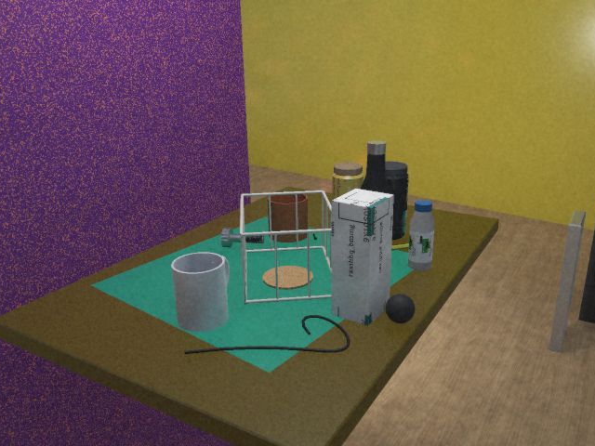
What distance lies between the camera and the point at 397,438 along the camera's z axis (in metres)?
1.73

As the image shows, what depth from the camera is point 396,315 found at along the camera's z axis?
757 millimetres

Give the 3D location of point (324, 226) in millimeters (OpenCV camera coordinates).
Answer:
(60, 7, 1168)

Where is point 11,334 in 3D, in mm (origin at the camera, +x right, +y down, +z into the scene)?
(-416, 162, 794)

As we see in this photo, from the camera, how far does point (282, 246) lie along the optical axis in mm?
1063

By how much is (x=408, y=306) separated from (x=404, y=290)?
0.395ft

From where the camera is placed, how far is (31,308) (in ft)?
2.78

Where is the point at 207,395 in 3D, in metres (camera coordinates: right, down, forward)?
(-0.105, 0.203, 0.635)

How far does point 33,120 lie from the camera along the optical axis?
3.174 feet

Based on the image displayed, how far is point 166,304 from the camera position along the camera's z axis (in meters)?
0.85

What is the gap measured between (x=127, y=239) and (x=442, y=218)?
2.302 feet

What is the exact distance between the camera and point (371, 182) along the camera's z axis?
2.848 ft

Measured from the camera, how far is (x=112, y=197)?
3.751 feet

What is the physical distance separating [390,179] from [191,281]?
46.9 centimetres

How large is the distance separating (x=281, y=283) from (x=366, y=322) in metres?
0.18

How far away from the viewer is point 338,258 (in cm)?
76.6

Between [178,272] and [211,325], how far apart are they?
0.09 metres

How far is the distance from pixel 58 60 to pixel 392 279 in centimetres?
71.9
